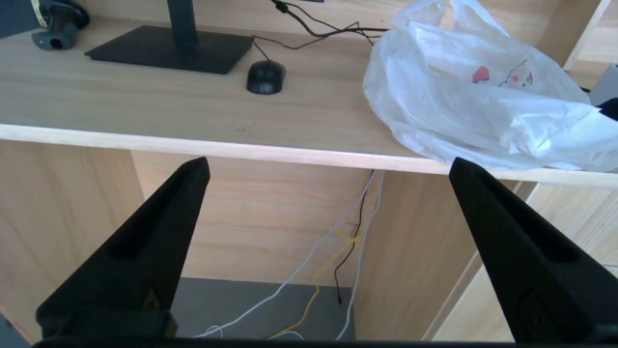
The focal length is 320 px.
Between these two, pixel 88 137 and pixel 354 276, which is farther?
pixel 354 276

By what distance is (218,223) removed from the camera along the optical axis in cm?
109.3

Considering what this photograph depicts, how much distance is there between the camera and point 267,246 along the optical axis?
1.153m

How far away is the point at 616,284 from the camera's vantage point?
72 millimetres

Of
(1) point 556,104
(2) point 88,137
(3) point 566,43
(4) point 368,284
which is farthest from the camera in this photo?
(4) point 368,284

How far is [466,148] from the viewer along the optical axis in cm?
31.4

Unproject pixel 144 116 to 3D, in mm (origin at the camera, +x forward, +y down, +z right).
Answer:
(375, -78, -193)

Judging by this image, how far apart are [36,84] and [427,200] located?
0.666 m

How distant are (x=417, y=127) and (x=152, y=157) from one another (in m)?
0.836

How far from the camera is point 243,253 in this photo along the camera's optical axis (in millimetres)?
1179

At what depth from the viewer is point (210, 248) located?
1171 millimetres

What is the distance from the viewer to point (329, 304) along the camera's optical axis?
119.8cm

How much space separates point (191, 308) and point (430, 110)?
45.14 inches

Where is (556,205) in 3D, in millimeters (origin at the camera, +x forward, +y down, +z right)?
(392, 29, 315)

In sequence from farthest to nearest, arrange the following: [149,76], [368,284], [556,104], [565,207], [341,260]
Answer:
[341,260]
[368,284]
[149,76]
[565,207]
[556,104]

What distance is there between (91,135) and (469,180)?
37.4cm

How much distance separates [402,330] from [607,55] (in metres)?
0.836

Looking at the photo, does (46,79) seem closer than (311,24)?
Yes

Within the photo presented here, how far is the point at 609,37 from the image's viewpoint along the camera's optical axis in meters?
0.751

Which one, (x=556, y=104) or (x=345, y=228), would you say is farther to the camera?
(x=345, y=228)

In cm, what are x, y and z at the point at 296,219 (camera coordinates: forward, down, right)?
(107.2, 13.0, -3.2)

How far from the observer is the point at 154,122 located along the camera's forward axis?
366 mm

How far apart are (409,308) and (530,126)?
559 millimetres
